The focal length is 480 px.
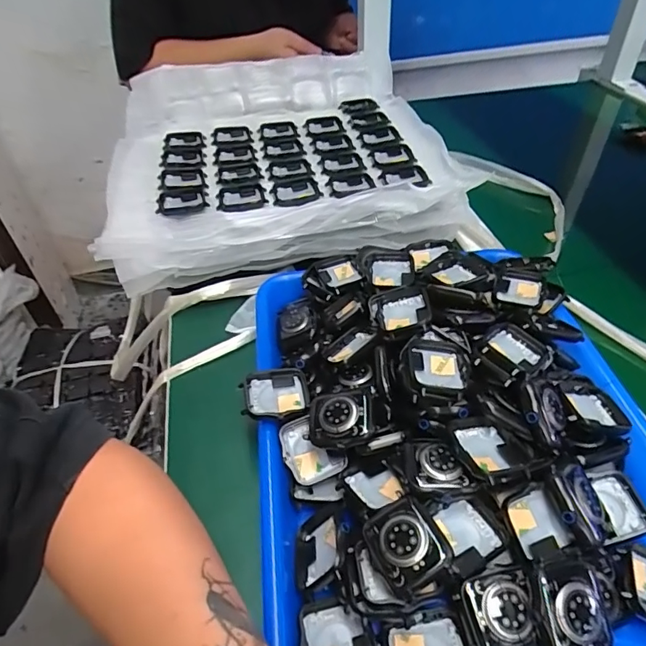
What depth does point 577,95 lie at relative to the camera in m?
0.850

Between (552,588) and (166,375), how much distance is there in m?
0.304

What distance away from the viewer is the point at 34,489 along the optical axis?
257mm

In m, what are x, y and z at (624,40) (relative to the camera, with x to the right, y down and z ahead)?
(0.475, -0.445, 0.756)

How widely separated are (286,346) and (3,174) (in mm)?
1229

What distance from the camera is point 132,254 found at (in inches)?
16.88

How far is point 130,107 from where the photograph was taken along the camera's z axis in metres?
0.741

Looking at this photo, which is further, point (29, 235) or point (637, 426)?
point (29, 235)

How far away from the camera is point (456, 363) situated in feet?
1.051

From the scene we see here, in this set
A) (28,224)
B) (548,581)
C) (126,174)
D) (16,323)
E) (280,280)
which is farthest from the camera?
(28,224)

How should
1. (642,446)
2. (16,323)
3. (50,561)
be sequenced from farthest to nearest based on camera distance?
1. (16,323)
2. (642,446)
3. (50,561)

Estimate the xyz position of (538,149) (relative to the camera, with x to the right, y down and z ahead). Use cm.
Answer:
(40.6, -32.7, 90.5)

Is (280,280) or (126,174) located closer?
(280,280)

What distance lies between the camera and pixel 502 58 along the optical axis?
1291mm

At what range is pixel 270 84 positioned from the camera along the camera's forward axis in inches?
25.83

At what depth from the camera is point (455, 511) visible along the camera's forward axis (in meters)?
0.275

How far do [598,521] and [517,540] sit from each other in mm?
46

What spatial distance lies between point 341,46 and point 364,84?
0.887ft

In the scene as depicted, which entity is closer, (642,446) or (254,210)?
(642,446)

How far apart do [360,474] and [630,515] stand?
156 millimetres

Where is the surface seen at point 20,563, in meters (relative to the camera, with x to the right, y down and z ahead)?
(-0.173, 0.137, 0.275)

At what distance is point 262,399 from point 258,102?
445mm

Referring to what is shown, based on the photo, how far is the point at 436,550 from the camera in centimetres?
24.2
